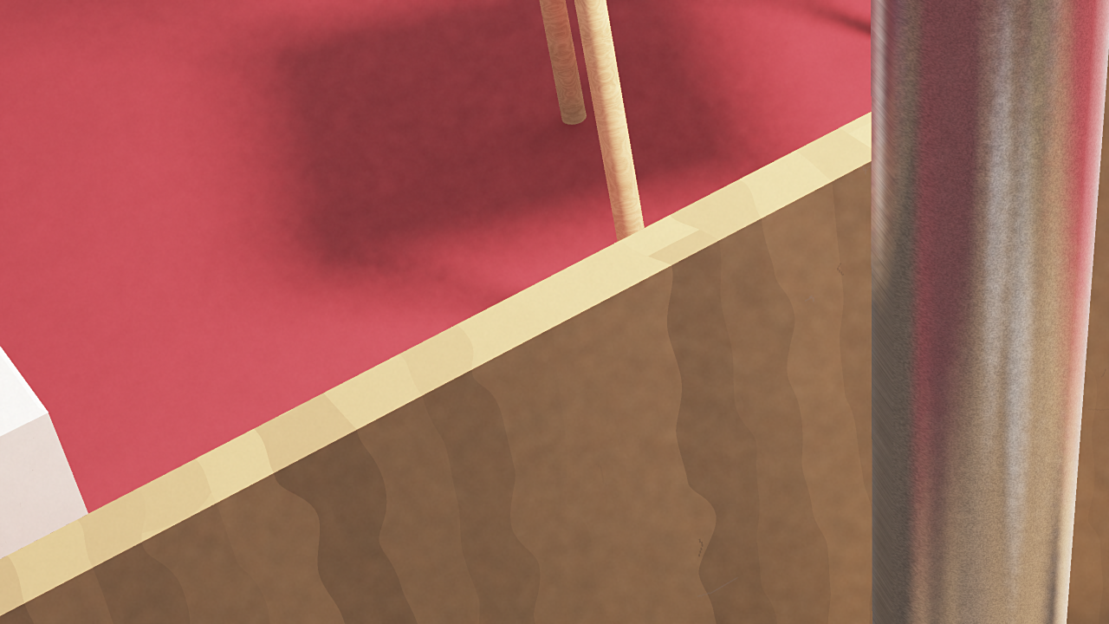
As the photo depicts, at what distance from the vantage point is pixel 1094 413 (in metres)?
0.805

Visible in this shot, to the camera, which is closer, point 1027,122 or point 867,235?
point 1027,122

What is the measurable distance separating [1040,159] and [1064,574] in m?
0.135

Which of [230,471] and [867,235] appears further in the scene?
[867,235]

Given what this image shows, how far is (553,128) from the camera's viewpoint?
2604mm

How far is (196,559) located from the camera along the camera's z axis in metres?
0.618

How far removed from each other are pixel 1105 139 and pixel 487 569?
241 mm

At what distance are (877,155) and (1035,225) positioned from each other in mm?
37

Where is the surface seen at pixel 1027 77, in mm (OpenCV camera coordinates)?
(94, -46, 458)

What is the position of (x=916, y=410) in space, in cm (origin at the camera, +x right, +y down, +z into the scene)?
(8.1, 2.2, 52.1)

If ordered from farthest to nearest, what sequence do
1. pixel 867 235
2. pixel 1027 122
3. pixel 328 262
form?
pixel 328 262
pixel 867 235
pixel 1027 122

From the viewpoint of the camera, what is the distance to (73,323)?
2.464 meters

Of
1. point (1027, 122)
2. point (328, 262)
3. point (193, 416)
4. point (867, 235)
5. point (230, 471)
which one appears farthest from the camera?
point (328, 262)

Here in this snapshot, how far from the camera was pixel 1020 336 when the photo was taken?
1.640 feet

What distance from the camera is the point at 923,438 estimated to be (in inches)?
20.65

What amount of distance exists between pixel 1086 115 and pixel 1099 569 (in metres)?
0.416

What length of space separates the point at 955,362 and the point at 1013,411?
19 millimetres

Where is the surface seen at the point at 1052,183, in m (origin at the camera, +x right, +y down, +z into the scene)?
(0.102, -0.026, 0.477)

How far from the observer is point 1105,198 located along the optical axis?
75.1cm

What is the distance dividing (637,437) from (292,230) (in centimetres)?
187.5

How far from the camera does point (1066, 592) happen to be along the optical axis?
56.9cm

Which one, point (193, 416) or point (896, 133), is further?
point (193, 416)

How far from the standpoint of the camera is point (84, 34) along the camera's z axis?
9.625ft
